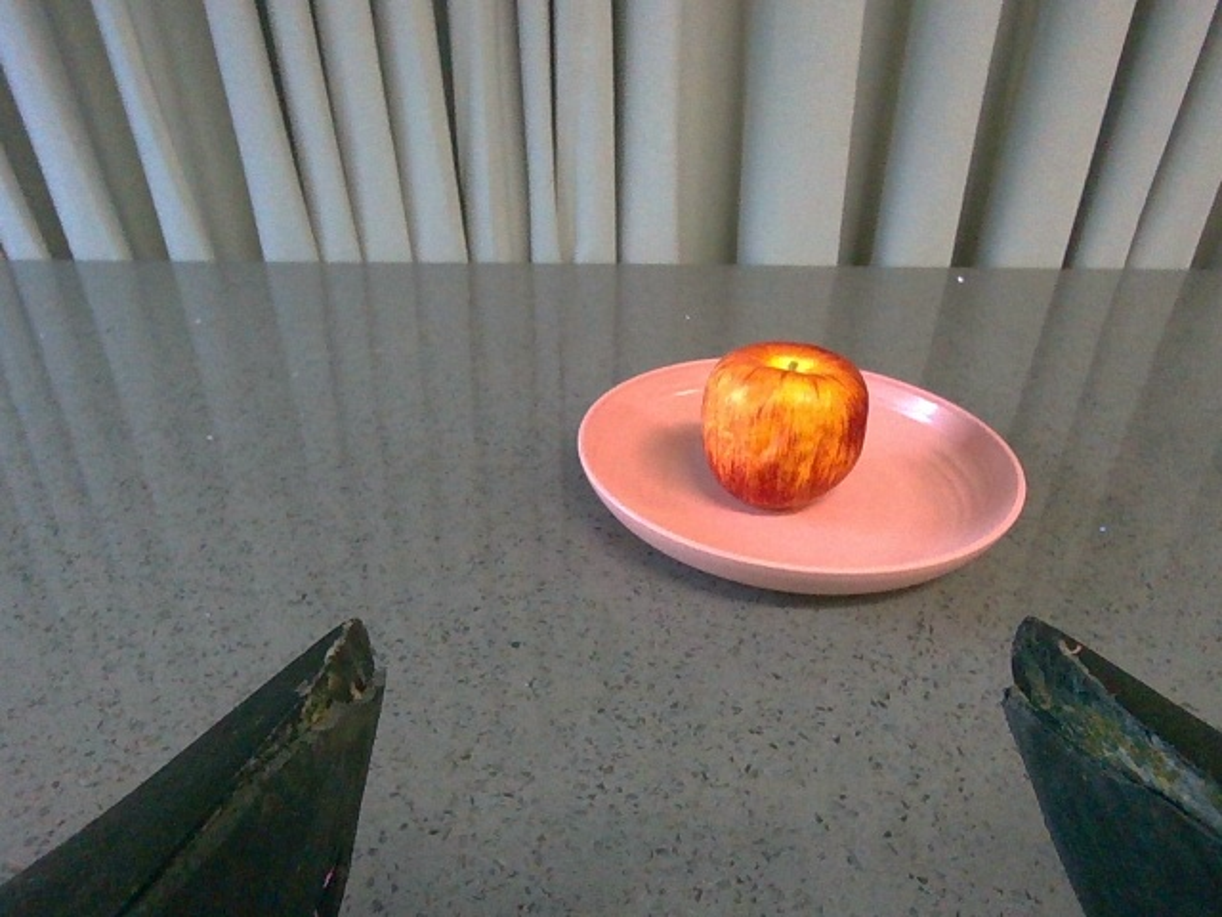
(1) Would you mind estimating how wide the apple is (cm)?
Solution: 6.5
(2) i need the depth for the apple
Report lengths in cm.
Solution: 29.5
(3) Let me check the distance from the apple at column 787, row 425 to the plate at column 936, row 499. Report lengths in cm.
Solution: 9.3
